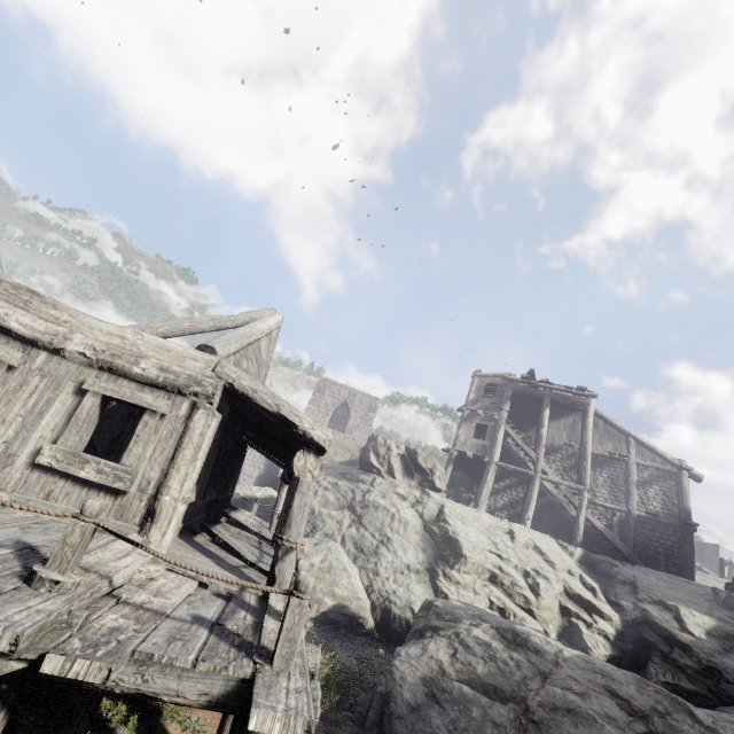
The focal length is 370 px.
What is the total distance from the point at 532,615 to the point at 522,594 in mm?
715

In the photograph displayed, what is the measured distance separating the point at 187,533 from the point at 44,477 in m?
3.05

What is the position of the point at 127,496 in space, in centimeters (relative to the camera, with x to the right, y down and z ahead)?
(-362, 195, 556)

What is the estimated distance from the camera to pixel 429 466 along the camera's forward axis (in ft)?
58.6

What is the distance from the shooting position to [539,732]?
562 centimetres

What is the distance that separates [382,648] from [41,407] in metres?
11.6

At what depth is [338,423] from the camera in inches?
1510

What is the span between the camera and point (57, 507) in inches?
207

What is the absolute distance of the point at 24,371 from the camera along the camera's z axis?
584 cm

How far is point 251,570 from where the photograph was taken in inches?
268

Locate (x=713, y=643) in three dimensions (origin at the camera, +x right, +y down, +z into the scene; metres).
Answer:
(11.05, 8.82, 11.69)

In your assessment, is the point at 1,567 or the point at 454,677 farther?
the point at 454,677

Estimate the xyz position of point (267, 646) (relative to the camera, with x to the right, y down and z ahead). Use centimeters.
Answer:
(-102, 288, 379)

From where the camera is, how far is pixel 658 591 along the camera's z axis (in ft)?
45.6

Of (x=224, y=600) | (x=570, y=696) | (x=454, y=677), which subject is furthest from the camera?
(x=454, y=677)

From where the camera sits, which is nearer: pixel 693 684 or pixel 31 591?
pixel 31 591

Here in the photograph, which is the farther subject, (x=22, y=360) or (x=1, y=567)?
(x=22, y=360)

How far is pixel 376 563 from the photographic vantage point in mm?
14141

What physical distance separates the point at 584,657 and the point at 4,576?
8449 mm

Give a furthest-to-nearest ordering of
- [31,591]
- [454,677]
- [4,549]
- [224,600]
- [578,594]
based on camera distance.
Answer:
[578,594] → [454,677] → [224,600] → [4,549] → [31,591]

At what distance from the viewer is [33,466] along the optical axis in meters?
5.38

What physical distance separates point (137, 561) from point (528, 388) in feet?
72.5

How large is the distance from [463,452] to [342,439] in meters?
13.1
